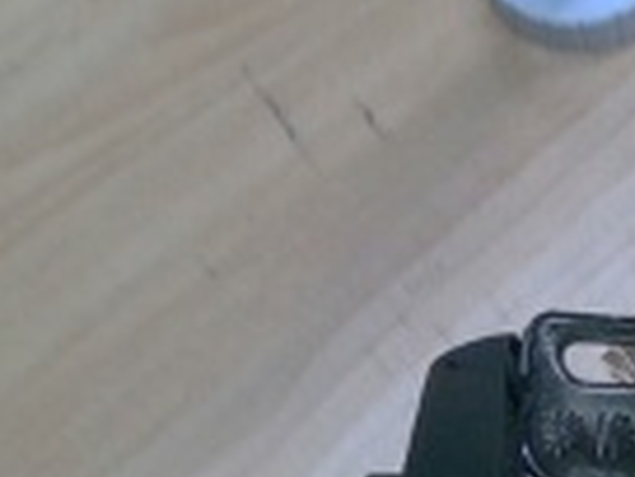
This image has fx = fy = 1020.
Estimate depth: the spot at pixel column 352, row 217. Report lengths in cm. Tell me briefly.
=> Its depth is about 29.3 cm.
Tell me the distance between the camera and the spot at pixel column 576, row 278. Report lengths in cm. Tell me briefly.
=> About 26.7 cm from the camera.
Which is at less depth: the spot at pixel column 35, row 268 or the spot at pixel column 604, row 91? Tell me briefly.
=> Pretty sure it's the spot at pixel column 604, row 91.
So how far away from us is the spot at pixel column 324, row 166 in this picture? Report lengths in cm. Tell me briefly.
=> It's about 30.0 cm away.
what is distance of the spot at pixel column 417, row 128 to the camera
Report lengths in cm. Answer in a sentence.
=> The camera is 29.3 cm from the spot at pixel column 417, row 128.
